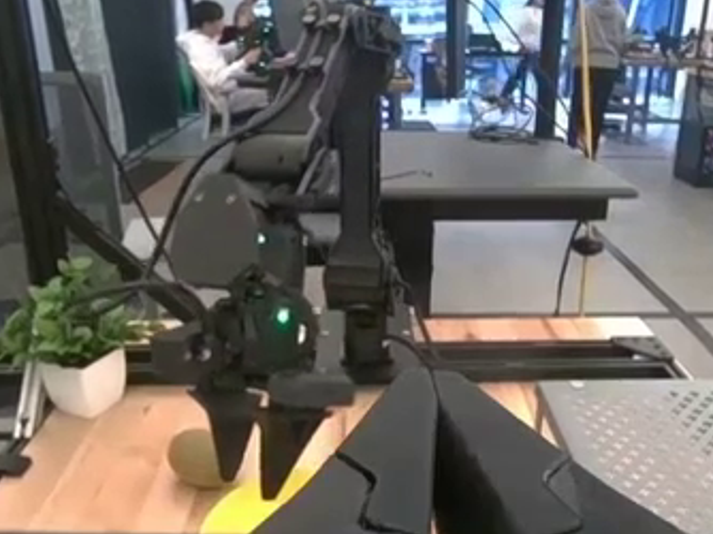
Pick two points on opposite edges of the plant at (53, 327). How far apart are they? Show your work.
True span ≈ 9.3 cm
Endpoints: (28, 295), (84, 365)
Span in the image = √((84 − 28)² + (365 − 295)²) = 90 px
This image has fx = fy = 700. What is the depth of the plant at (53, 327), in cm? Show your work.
Depth = focal length × true span / span in the image = 700 × 9.3 / 90 = 72.3 cm
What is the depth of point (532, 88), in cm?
163.7
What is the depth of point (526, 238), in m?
4.269
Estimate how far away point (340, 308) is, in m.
0.824
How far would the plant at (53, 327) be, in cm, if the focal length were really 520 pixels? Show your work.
Depth = focal length × true span / span in the image = 520 × 9.3 / 90 = 53.7 cm
